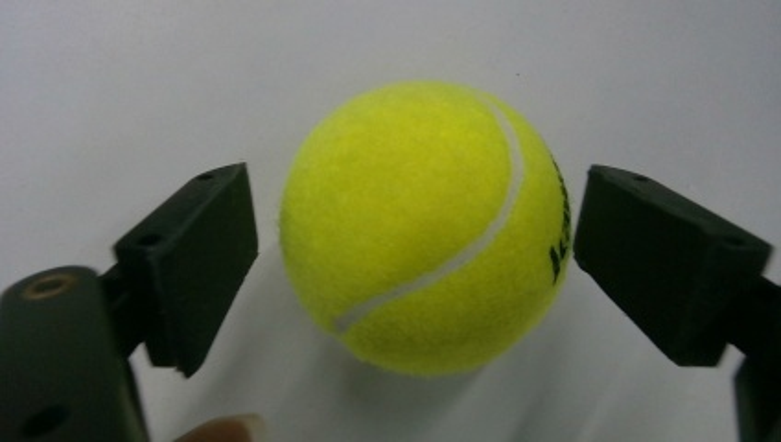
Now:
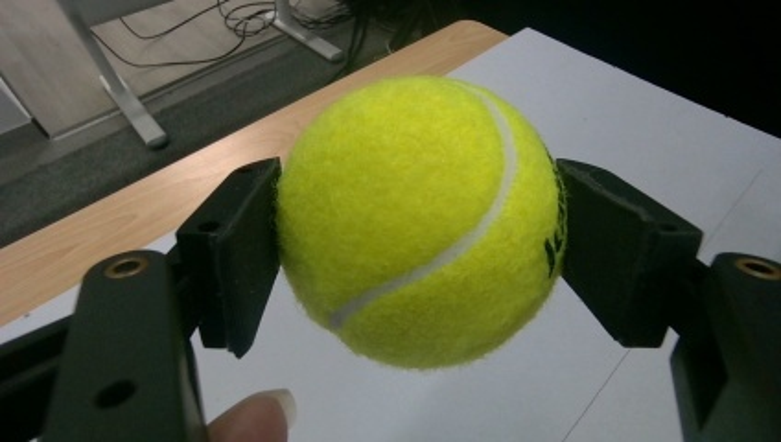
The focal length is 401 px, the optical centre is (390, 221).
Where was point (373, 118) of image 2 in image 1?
moved
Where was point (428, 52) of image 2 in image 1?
out of view
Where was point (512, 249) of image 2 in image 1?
moved
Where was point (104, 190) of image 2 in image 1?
out of view
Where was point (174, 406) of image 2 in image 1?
on the gripper
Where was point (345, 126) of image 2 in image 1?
moved
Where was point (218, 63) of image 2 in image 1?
out of view
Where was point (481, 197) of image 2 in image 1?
moved
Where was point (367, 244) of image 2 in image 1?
moved
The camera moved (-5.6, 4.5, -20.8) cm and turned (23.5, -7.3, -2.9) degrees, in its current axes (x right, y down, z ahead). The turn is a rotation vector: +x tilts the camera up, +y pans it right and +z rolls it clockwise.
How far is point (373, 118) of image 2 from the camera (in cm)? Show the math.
In image 1: it moved, so can't triangulate
Estimated depth ≈ 8.6 cm
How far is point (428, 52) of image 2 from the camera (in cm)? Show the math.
In image 1: out of view, so can't triangulate
Estimated depth ≈ 53.7 cm
